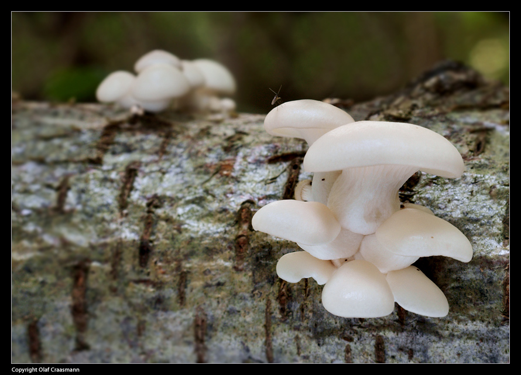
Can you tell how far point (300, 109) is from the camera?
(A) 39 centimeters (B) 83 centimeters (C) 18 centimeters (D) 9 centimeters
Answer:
C
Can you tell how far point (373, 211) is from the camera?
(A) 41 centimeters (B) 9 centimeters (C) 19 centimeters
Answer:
C
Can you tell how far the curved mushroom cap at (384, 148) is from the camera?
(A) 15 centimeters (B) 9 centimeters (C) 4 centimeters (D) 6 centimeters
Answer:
A
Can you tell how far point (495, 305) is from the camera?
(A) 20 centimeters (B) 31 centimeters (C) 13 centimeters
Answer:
A
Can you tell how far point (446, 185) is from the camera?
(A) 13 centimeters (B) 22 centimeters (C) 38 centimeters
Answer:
B
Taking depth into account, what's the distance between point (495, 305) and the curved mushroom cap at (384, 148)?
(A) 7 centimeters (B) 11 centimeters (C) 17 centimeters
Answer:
B
